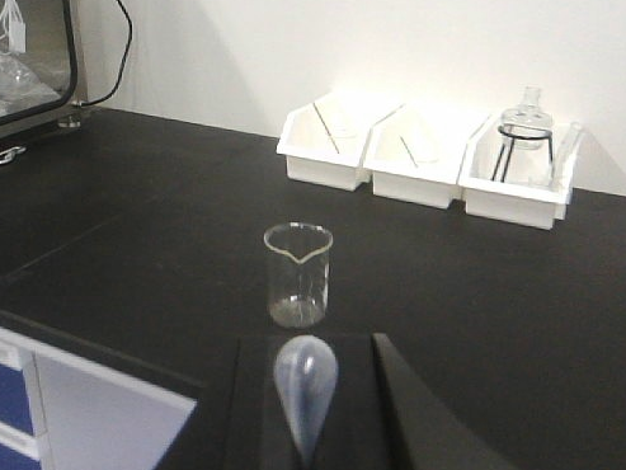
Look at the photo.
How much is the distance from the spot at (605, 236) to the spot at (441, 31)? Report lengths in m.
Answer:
0.460 meters
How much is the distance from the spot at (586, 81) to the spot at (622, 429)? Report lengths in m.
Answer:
0.672 meters
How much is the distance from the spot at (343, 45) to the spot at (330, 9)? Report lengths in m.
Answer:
0.071 meters
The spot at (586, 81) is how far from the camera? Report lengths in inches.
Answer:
41.9 inches
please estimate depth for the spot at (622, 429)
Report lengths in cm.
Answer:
58.5 centimeters
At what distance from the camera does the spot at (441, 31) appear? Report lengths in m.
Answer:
1.129 meters
